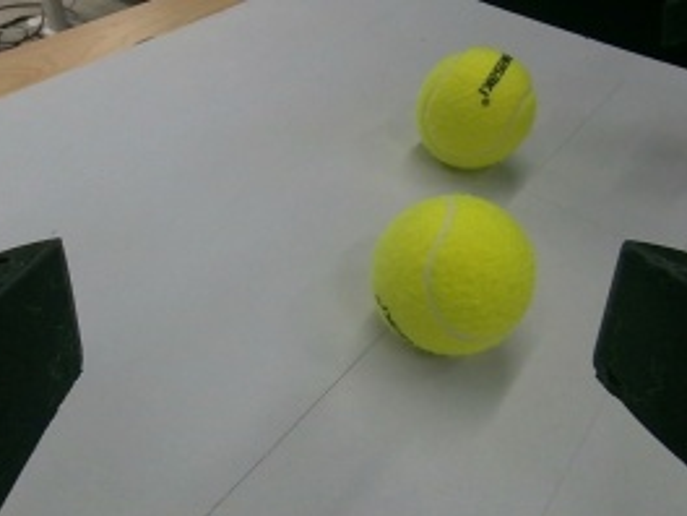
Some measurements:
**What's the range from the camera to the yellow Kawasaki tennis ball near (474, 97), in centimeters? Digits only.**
29.9

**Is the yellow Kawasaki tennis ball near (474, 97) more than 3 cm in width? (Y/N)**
Y

